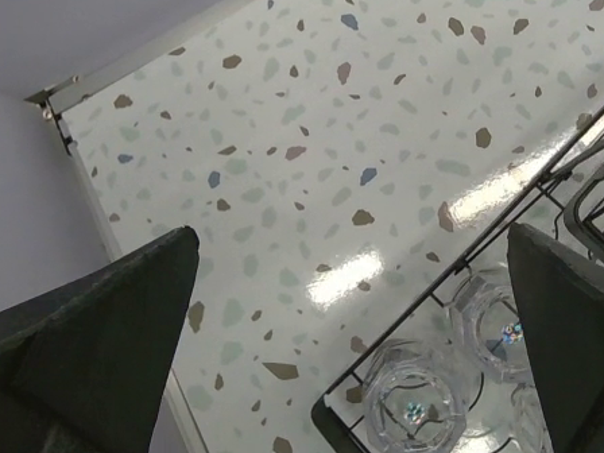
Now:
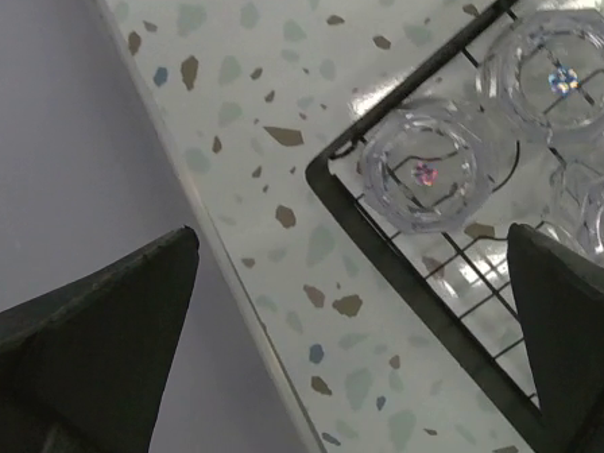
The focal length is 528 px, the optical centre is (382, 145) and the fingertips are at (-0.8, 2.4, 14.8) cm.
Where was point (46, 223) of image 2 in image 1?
out of view
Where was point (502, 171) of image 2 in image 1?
[472, 393]
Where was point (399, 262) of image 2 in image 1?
out of view
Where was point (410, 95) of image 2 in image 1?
[391, 333]
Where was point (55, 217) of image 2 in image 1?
out of view
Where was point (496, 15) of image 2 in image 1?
[455, 270]
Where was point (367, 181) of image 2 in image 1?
[362, 415]
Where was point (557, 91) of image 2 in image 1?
[508, 339]
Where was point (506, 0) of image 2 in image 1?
[462, 262]
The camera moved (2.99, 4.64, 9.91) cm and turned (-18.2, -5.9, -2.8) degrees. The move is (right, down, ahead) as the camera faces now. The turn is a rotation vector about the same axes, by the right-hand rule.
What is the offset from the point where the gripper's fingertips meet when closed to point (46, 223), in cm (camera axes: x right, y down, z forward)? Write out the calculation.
Same point in image 1: out of view, so can't triangulate
Depth ≈ 31.9 cm
Right of the camera ≈ -20.6 cm
Down from the camera ≈ 4.7 cm
Offset = (right, down, depth) − fingertips = (-20.6, 4.7, 31.9) − (-0.8, 2.4, 14.8) = (-19.8, 2.3, 17.1) cm
Between the fingers? no
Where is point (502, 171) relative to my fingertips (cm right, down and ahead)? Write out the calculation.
Same point in image 1: (472, 393)
Lens distortion: too large to triangulate
Depth ≈ 35.8 cm
Right of the camera = (x − centre x) × depth ÷ focal length = (502 − 382) × 35.8 ÷ 528 = 8.1 cm
Down from the camera = (y − centre y) × depth ÷ focal length = (171 − 145) × 35.8 ÷ 528 = 1.8 cm
Offset = (right, down, depth) − fingertips = (8.1, 1.8, 35.8) − (-0.8, 2.4, 14.8) = (8.9, -0.6, 21.0) cm
Between the fingers? no
